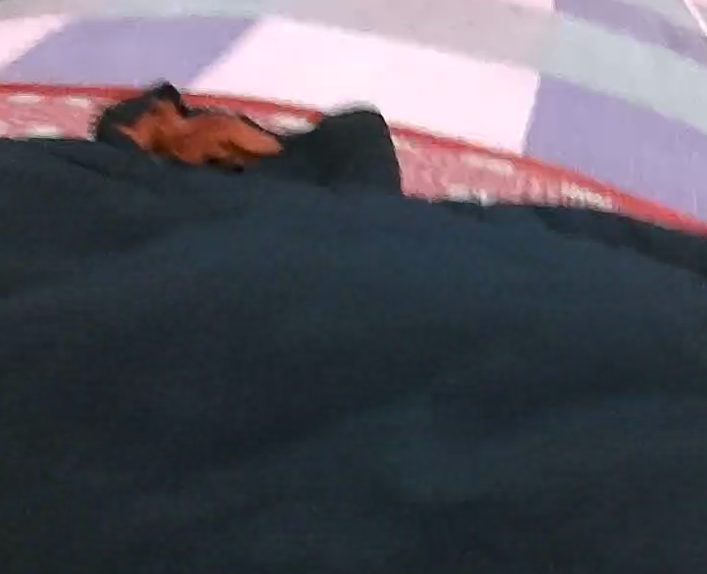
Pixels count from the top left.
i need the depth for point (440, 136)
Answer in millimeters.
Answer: 497
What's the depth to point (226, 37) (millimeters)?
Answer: 661
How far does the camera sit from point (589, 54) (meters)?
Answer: 0.713
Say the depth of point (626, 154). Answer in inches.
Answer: 20.4
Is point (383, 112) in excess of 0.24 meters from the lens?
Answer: Yes.
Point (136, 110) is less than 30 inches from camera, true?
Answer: Yes.
